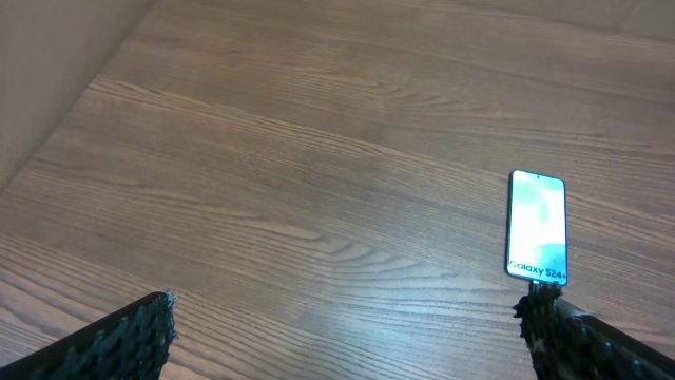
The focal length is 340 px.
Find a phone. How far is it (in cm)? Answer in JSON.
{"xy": [538, 204], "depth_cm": 47.9}
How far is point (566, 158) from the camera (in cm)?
51.7
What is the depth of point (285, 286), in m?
0.432
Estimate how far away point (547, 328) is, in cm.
7.7
